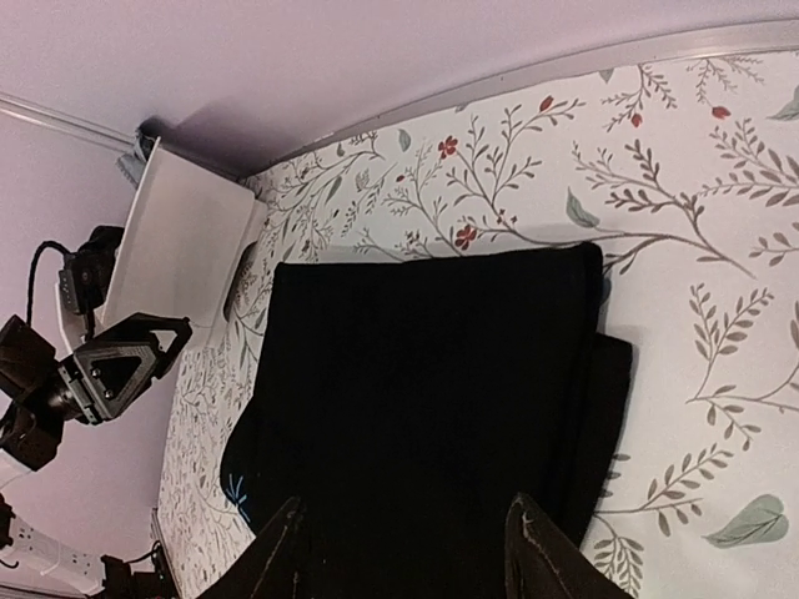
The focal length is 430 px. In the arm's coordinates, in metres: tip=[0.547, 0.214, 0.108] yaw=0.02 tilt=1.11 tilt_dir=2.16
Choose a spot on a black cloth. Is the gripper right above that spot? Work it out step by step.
Black cloth: pixel (428, 389)
Spot straight below the gripper: (579, 485)
Offset right in the image ≈ -0.075 m
Offset up in the image ≈ 0.054 m
Image right, in the arm's axes = (cos(yaw), sin(yaw)) = (cos(0.02), sin(0.02)) = (1.000, 0.020)
Image up, in the arm's axes = (-sin(yaw), cos(yaw)) = (-0.020, 1.000)
Move = offset right * image right + offset up * image up = -0.075 * (1.000, 0.020) + 0.054 * (-0.020, 1.000) = (-0.076, 0.052) m
Target = tip + move = (0.547, 0.214) + (-0.076, 0.052) = (0.471, 0.266) m
Length of the move = sqrt((-0.076)^2 + 0.052^2) = 0.092 m
Lined up (within 0.02 m)? 0.092 >= 0.02, so no
